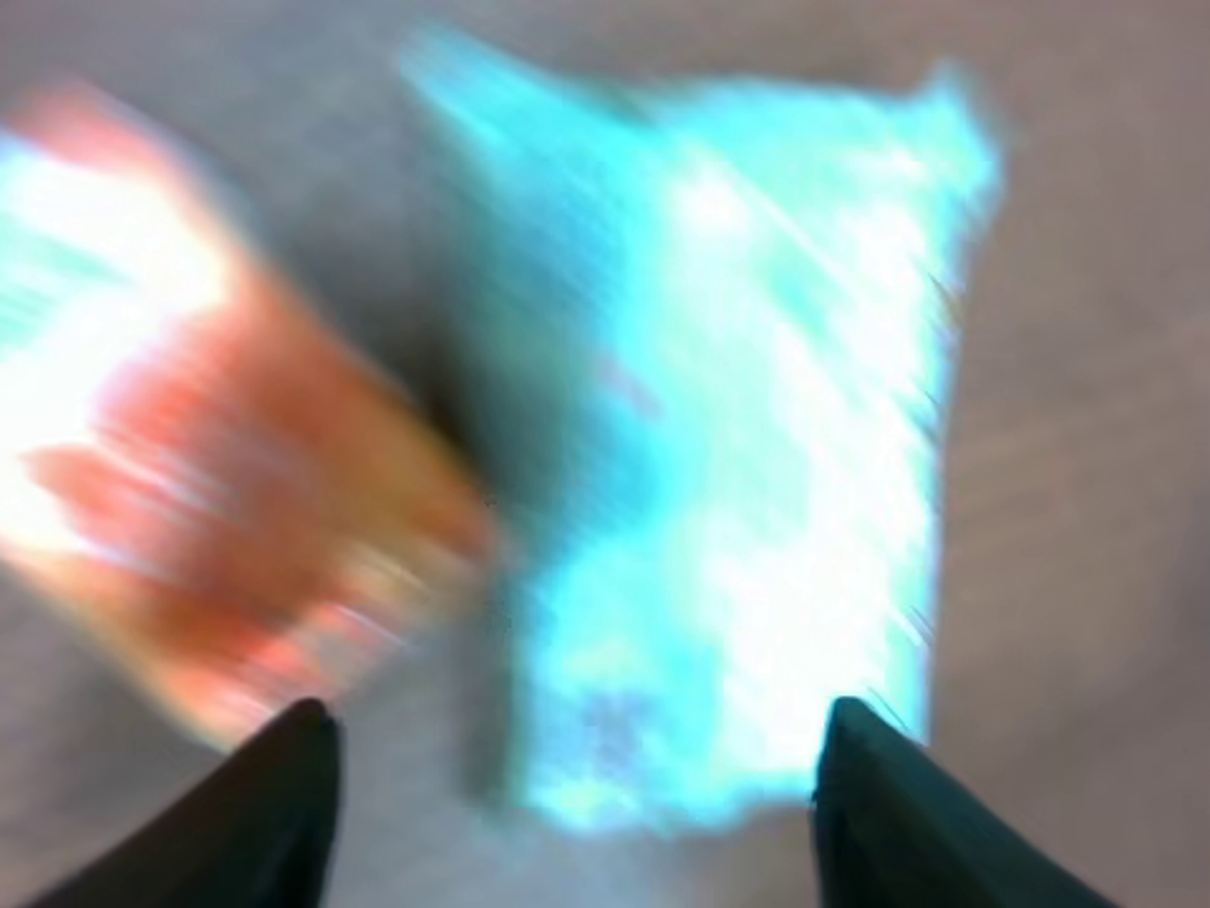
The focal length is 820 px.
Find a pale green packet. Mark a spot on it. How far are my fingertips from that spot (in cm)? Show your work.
Where the fingertips would meet: at (556, 747), depth ~ 9.5 cm
Pale green packet: at (717, 230), depth ~ 11.5 cm
Forward = object depth - fingertip depth = 11.5 - 9.5 = 2.0 cm
Right of the fingertips ~ 2.2 cm
Down from the fingertips ~ -6.6 cm
Total distance = sqrt(forward**2 + right**2 + down**2) = sqrt(2.0**2 + 2.2**2 + (-6.6)**2) = 7.2 cm
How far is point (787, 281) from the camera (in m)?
0.119
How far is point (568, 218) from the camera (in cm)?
11.4
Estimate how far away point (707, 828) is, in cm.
16.1
